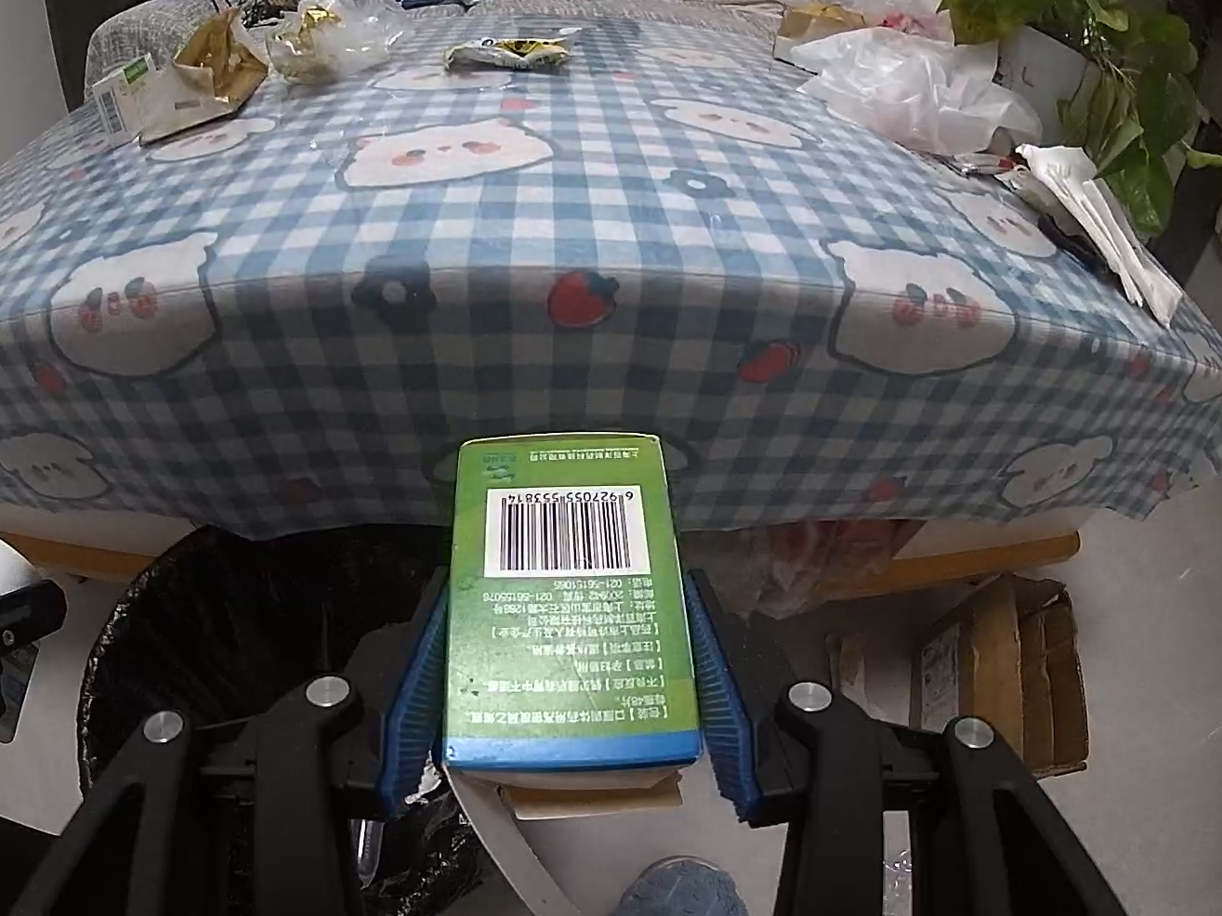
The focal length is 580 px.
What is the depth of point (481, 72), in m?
0.350
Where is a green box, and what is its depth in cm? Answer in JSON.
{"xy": [569, 641], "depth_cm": 10.1}
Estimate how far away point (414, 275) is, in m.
0.184
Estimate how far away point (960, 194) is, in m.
0.291
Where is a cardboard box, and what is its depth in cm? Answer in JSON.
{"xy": [1003, 658], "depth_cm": 38.6}
